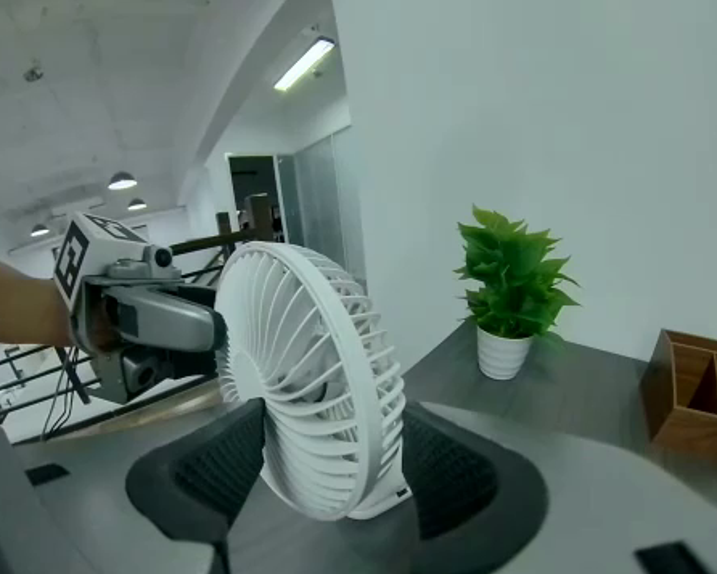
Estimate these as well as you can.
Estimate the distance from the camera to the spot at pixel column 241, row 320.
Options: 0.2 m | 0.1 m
0.1 m
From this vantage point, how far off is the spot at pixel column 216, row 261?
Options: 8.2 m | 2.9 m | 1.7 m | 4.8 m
2.9 m
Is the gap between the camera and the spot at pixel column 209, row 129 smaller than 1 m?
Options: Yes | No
No
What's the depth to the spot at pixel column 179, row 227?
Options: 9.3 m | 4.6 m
4.6 m
